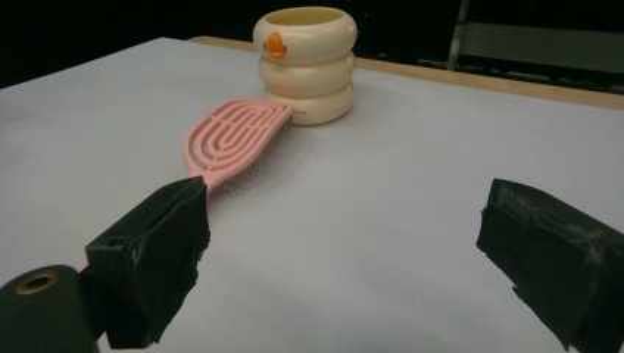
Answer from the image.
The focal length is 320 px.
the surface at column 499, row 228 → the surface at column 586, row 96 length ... 17.4 in.
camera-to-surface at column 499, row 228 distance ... 3.2 in.
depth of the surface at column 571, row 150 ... 11.0 in.
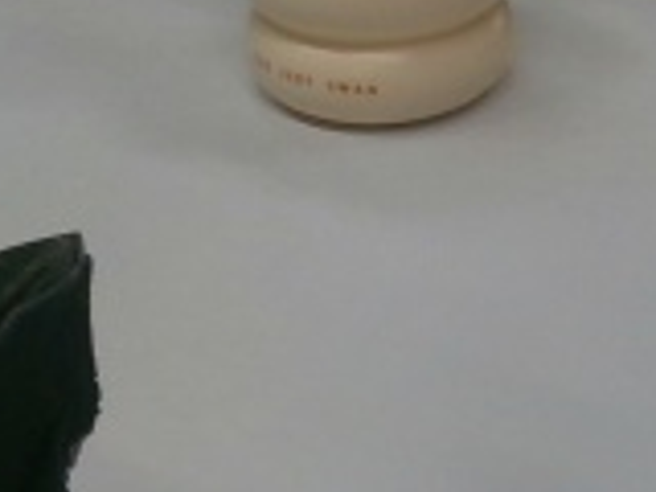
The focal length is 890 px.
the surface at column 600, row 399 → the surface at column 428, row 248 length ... 2.9 in.
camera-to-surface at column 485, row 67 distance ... 12.4 in.
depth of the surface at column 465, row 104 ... 12.6 in.
